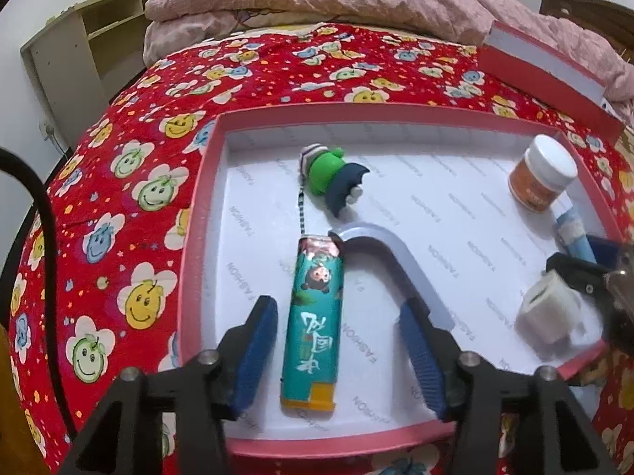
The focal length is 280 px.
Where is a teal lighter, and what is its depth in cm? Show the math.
Location: (314, 320)
Edge pixels: (288, 320), (340, 325)
Size in pixels = √((340 - 288)² + (325 - 320)²) = 52 px
Real size ≈ 2.2 cm
Depth = focal length × real size / size in pixels = 280 × 2.2 / 52 = 11.8 cm
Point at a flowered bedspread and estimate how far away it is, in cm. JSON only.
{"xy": [120, 198], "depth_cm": 15.3}
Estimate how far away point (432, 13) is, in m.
0.488
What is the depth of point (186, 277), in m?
0.102
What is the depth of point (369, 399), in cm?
11.0
